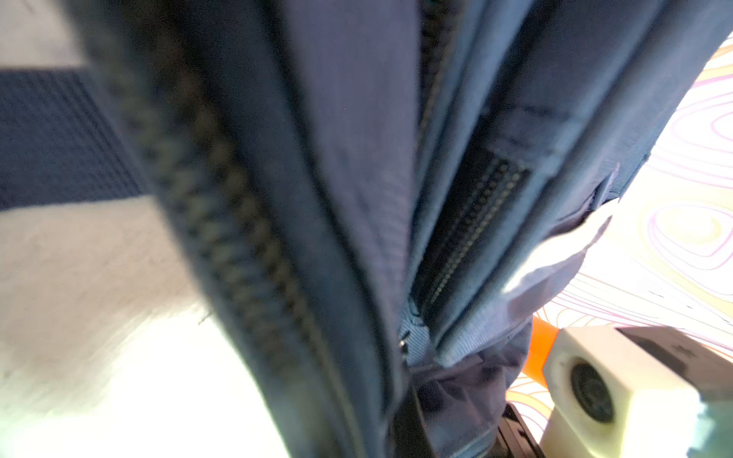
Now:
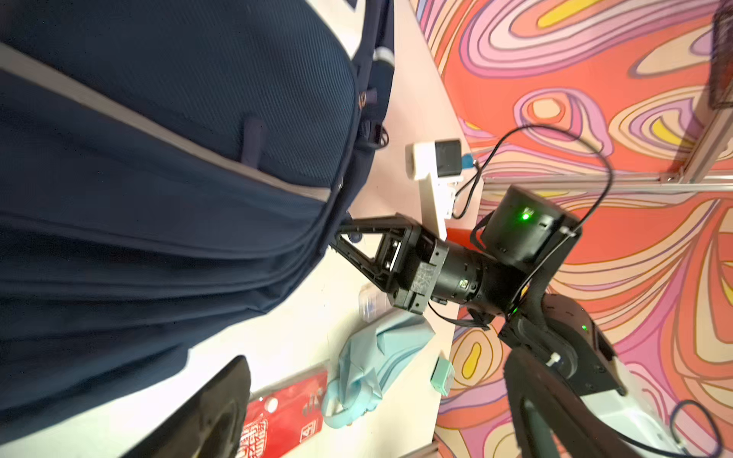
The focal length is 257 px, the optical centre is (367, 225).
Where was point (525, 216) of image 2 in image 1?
moved
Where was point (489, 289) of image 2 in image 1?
moved
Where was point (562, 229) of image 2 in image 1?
moved
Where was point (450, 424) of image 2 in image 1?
out of view
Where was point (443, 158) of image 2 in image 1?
moved
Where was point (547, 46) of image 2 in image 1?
out of view
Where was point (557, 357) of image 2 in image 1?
out of view
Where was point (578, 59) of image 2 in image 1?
out of view
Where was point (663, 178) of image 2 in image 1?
out of view
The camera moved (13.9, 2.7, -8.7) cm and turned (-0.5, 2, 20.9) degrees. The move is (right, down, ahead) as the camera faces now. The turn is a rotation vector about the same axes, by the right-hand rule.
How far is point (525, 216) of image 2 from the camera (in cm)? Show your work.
Same point in image 1: it moved, so can't triangulate
Estimated depth ≈ 21.7 cm
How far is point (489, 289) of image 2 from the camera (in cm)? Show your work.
Same point in image 1: it moved, so can't triangulate
Estimated depth ≈ 24.4 cm
